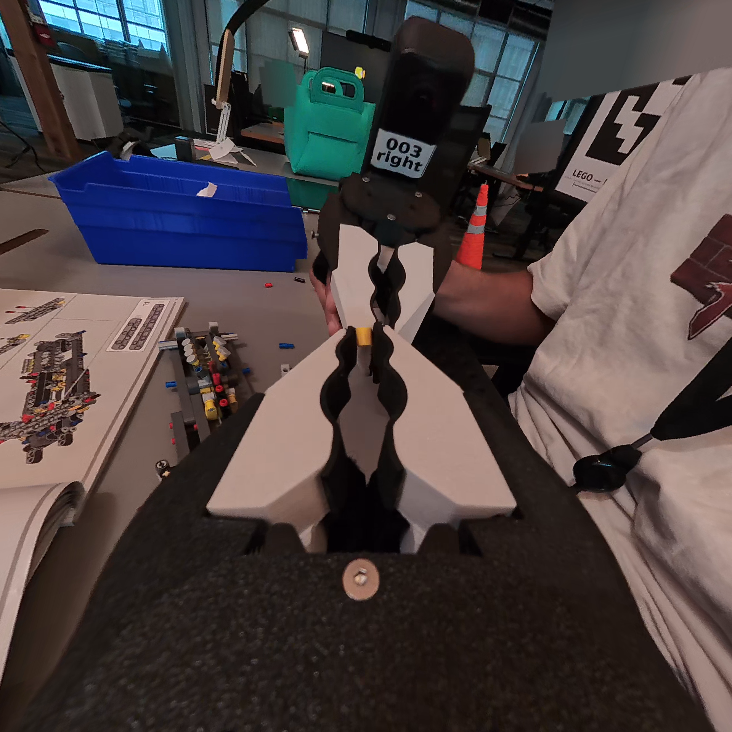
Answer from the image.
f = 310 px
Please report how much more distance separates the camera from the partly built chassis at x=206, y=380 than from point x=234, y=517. 8.0 inches
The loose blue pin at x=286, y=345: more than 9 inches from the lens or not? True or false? True
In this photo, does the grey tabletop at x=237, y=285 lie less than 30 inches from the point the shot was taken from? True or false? True
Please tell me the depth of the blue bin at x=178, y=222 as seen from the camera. 16.0 inches
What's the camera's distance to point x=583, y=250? 13.3 inches
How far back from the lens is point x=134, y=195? 14.7 inches
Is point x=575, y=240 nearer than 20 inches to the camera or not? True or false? True
